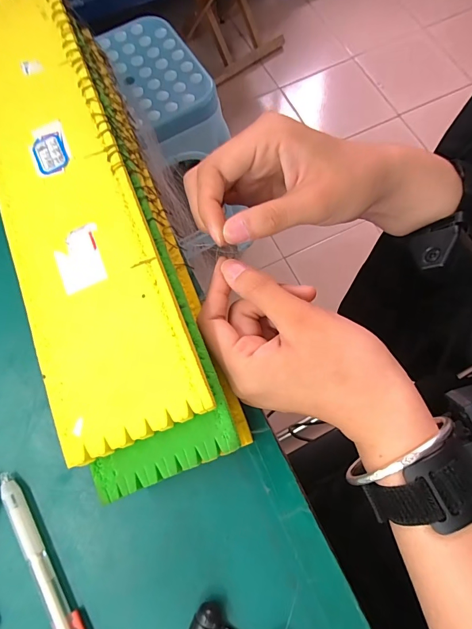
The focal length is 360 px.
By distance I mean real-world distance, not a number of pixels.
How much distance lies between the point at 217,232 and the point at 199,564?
196 mm

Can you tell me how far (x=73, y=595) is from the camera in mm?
196

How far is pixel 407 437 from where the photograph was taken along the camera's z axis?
179 mm

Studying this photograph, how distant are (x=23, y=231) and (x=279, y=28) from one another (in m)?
1.65

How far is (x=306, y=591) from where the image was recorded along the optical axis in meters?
0.19

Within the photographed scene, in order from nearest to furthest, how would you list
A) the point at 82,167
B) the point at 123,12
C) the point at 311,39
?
1. the point at 82,167
2. the point at 123,12
3. the point at 311,39

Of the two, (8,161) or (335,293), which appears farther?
(335,293)

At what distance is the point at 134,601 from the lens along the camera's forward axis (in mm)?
195

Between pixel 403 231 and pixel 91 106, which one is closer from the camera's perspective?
pixel 91 106

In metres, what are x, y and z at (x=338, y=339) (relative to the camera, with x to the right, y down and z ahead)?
(0.057, 0.014, 0.198)

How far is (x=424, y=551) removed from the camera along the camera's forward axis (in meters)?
0.17

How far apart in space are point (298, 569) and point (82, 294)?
0.650ft

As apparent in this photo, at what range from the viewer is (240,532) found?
0.20 m

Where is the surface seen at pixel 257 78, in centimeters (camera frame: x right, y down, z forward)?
(8.2, -86.5, 141.0)

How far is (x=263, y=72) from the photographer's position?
4.639 ft

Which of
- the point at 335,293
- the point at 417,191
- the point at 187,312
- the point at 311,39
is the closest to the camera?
the point at 187,312

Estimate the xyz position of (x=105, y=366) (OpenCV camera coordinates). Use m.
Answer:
(-0.069, 0.029, 0.192)

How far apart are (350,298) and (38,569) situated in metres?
0.51

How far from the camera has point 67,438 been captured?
7.15 inches

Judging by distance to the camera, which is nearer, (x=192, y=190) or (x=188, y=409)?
(x=188, y=409)

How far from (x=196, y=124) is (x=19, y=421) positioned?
0.66 m

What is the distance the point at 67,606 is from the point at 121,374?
0.14 m

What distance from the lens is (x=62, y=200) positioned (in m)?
0.23
